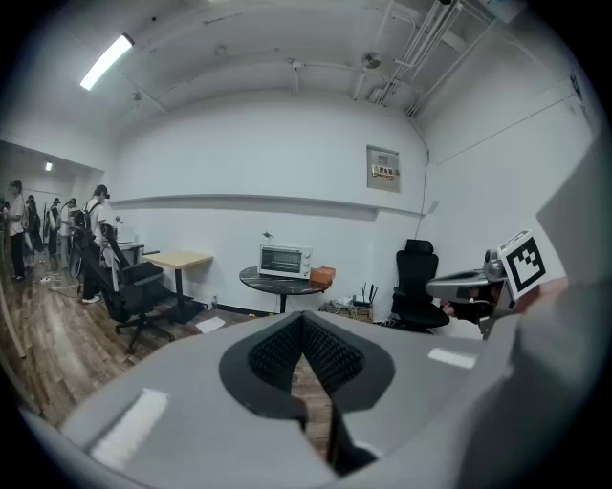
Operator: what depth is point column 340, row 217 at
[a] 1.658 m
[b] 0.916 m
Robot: [a] 1.658 m
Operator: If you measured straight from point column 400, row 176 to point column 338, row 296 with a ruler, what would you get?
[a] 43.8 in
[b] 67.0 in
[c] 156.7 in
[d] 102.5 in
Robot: [b] 67.0 in
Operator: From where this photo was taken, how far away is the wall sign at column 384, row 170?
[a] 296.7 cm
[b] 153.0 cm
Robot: [b] 153.0 cm
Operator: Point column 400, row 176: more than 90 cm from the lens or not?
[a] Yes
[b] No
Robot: [a] Yes
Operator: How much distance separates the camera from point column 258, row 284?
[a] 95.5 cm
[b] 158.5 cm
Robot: [a] 95.5 cm
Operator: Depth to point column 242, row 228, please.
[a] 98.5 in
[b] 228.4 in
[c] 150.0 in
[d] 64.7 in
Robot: [d] 64.7 in
